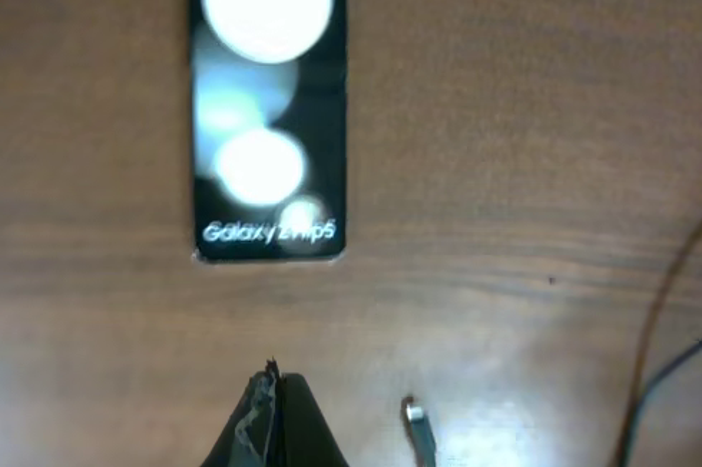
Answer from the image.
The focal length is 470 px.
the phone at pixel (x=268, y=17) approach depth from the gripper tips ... 159 millimeters
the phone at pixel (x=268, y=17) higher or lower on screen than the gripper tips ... higher
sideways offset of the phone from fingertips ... left 8 millimeters
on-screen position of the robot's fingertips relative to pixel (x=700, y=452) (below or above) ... above
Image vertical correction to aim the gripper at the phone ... up
